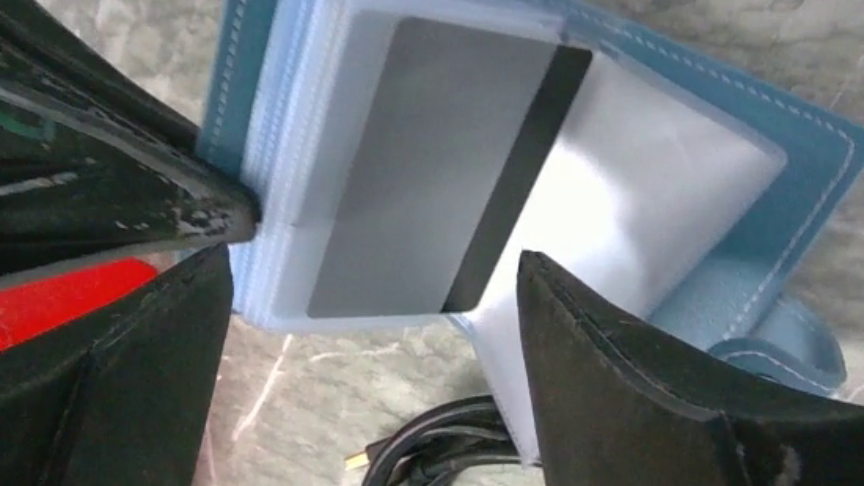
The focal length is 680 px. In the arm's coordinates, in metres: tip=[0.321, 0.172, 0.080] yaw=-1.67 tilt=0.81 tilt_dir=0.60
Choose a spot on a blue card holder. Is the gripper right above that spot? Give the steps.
Blue card holder: at (743, 298)
Spot straight below the gripper: (443, 222)
Error right in the picture ≈ 0.070 m
Error up in the picture ≈ -0.005 m
Picture right, in the arm's axes = (cos(yaw), sin(yaw)) = (cos(-1.67), sin(-1.67)) = (-0.099, -0.995)
Picture up, in the arm's axes = (-sin(yaw), cos(yaw)) = (0.995, -0.099)
Move = error right × picture right + error up × picture up = 0.070 × (-0.099, -0.995) + (-0.005) × (0.995, -0.099) = (-0.012, -0.069) m
New position = tip + move = (0.321, 0.172) + (-0.012, -0.069) = (0.309, 0.103) m
Distance to move = √((-0.012)² + (-0.069)²) = 0.070 m
Lined up (within 0.02 m)? 0.070 ≥ 0.02, so no
